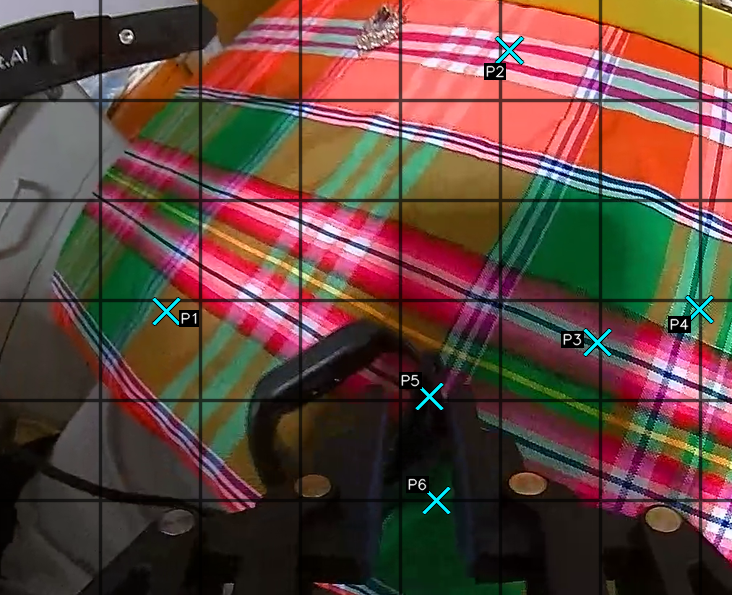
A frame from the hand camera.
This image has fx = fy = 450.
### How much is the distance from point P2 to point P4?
16.3 cm

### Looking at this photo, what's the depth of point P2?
19.9 cm

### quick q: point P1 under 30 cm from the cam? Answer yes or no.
yes

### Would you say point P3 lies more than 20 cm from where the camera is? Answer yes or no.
no

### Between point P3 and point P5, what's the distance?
5.6 cm

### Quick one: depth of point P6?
11.9 cm

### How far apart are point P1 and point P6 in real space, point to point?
14.1 cm

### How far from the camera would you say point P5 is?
12.8 cm

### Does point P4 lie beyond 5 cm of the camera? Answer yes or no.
yes

